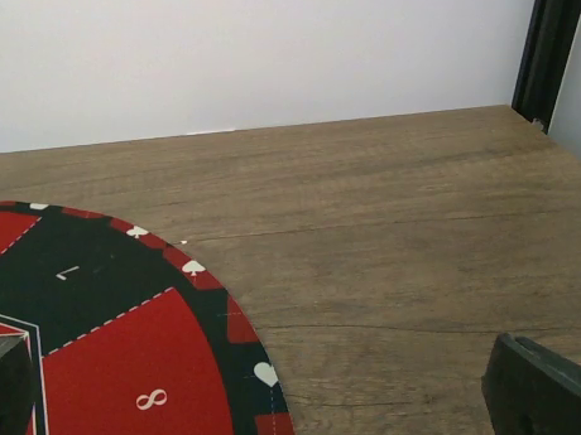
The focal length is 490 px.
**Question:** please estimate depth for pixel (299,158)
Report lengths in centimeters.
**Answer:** 41.4 cm

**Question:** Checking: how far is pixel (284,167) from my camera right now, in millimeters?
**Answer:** 402 mm

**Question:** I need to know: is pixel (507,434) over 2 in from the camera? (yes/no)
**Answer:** yes

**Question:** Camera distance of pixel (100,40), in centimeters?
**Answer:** 43.1 cm

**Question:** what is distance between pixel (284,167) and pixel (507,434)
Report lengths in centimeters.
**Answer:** 32.3 cm

